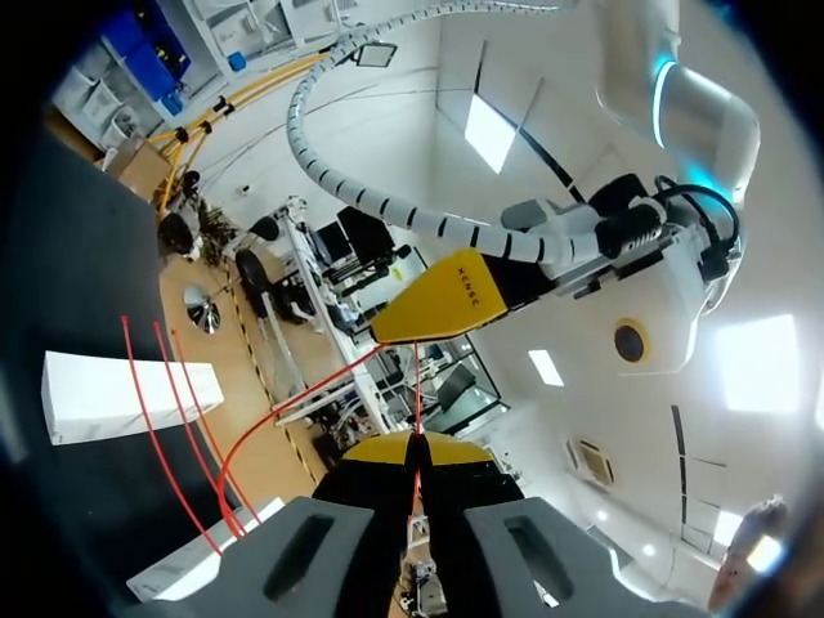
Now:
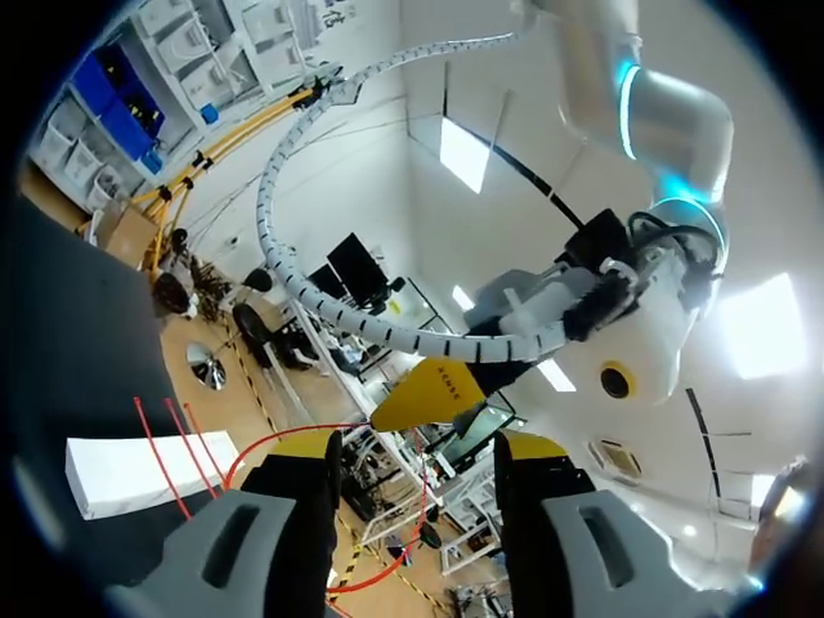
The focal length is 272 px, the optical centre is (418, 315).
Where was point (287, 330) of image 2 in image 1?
[287, 282]
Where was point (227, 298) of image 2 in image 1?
[231, 244]
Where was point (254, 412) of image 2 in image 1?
[243, 359]
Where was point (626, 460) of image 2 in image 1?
[601, 465]
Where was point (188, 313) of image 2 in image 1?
[191, 255]
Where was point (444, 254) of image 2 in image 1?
hidden
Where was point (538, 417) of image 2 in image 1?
[523, 406]
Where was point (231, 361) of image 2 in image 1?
[227, 305]
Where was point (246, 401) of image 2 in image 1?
[237, 347]
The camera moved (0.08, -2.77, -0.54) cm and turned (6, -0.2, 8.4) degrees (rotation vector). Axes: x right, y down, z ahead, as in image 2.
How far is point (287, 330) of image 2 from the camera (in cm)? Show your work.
Same point in image 1: (287, 282)
Lens distortion: too large to triangulate
Depth ≈ 291.8 cm
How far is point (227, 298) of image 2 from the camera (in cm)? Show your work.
Same point in image 1: (231, 244)
Lens distortion: too large to triangulate
Depth ≈ 202.6 cm
